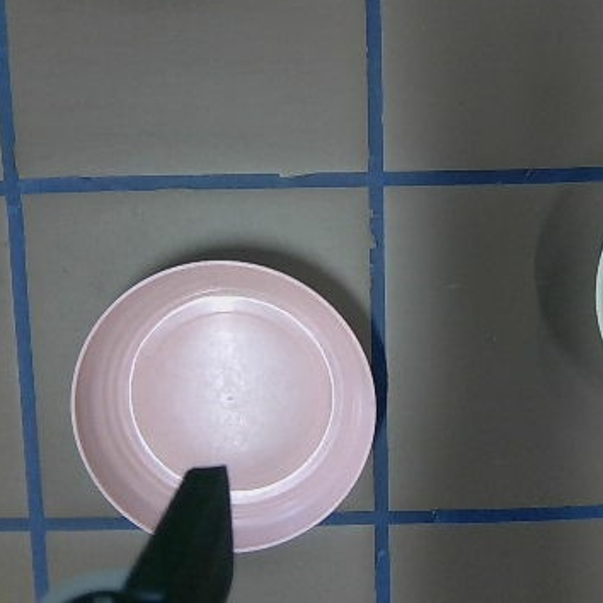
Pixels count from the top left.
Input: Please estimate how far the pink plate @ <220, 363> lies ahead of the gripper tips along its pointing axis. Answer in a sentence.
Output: The approach-axis offset between the TCP and the pink plate @ <220, 363> is 14.7 inches.
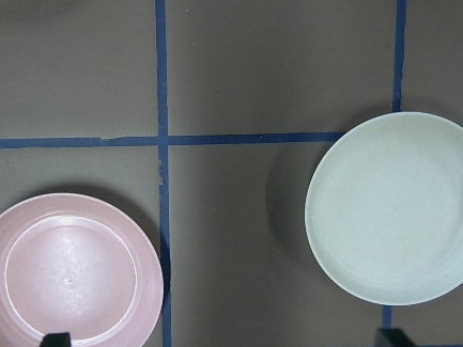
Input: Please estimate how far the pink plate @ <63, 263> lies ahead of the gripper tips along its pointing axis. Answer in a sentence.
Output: The approach-axis offset between the TCP and the pink plate @ <63, 263> is 14.4 inches.
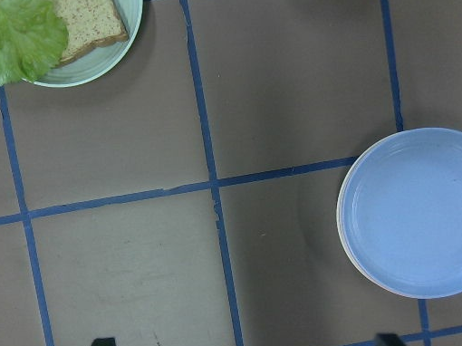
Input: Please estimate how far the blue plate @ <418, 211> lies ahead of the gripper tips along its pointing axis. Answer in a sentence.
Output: The approach-axis offset between the TCP and the blue plate @ <418, 211> is 14.7 inches.
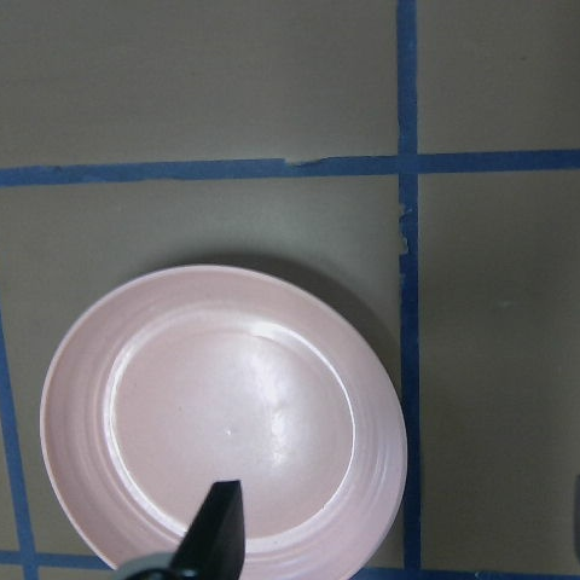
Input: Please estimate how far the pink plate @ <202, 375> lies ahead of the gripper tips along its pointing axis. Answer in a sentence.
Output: The approach-axis offset between the TCP and the pink plate @ <202, 375> is 6.3 inches.
